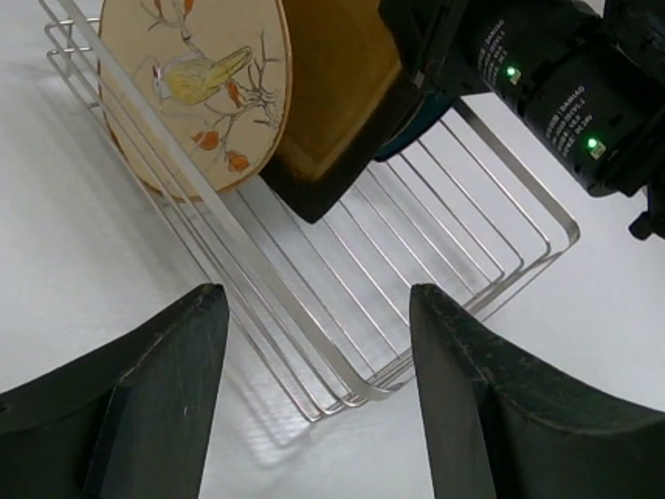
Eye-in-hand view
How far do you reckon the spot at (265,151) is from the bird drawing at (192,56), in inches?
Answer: 3.5 inches
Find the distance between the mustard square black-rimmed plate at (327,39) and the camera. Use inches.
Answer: 16.9 inches
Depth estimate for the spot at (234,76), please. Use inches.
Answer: 15.4 inches
